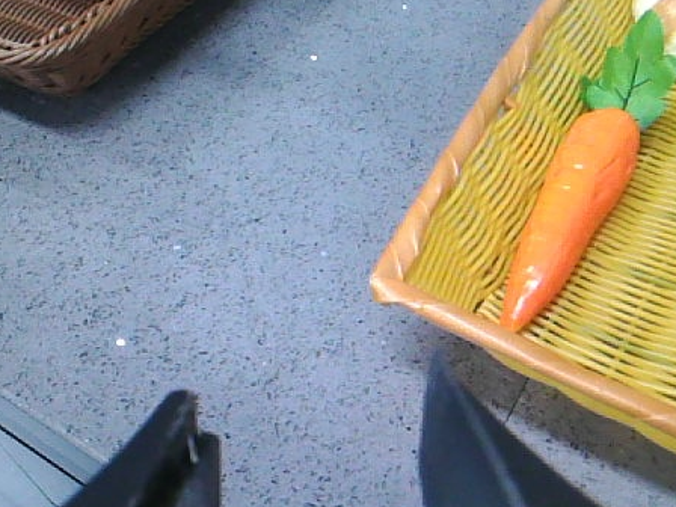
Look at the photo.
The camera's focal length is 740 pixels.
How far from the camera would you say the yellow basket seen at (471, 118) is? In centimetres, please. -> I'd estimate 36.5 centimetres.
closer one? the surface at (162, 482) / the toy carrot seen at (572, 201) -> The surface at (162, 482) sits closer.
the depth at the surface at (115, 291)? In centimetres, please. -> Somewhere near 38.3 centimetres.
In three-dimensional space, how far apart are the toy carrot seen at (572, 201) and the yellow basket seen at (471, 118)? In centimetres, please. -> ~6.3 centimetres
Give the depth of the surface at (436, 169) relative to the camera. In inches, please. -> I'd estimate 13.4 inches.
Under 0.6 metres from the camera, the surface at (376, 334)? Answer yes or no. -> Yes.
